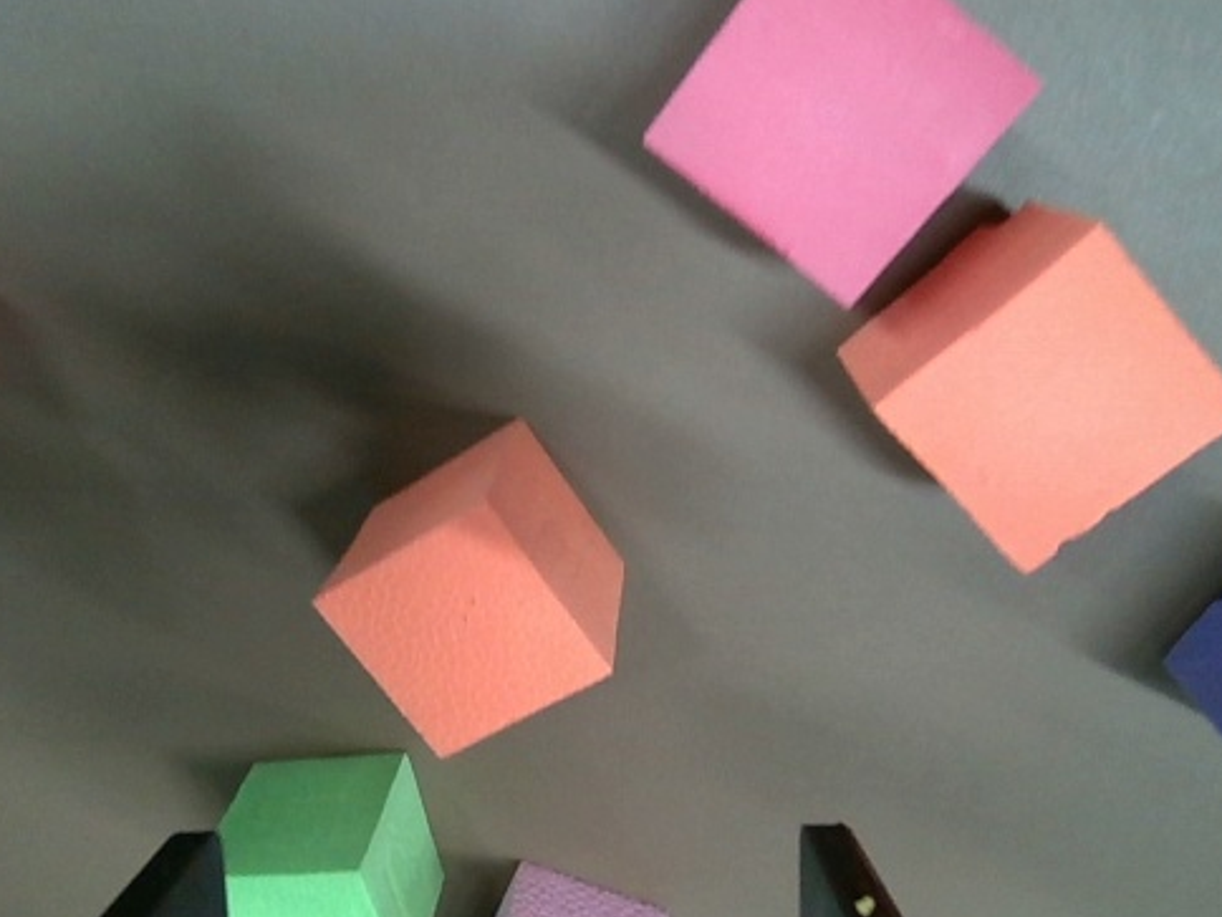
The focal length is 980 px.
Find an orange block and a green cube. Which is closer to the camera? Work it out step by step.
Orange block: at (1041, 380), depth ≈ 22.0 cm
Green cube: at (334, 877), depth ≈ 30.0 cm
Compare the depths: 22.0 < 30.0
Answer: orange block
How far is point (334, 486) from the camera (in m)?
0.313
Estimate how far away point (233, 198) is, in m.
0.280
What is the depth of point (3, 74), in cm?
27.0
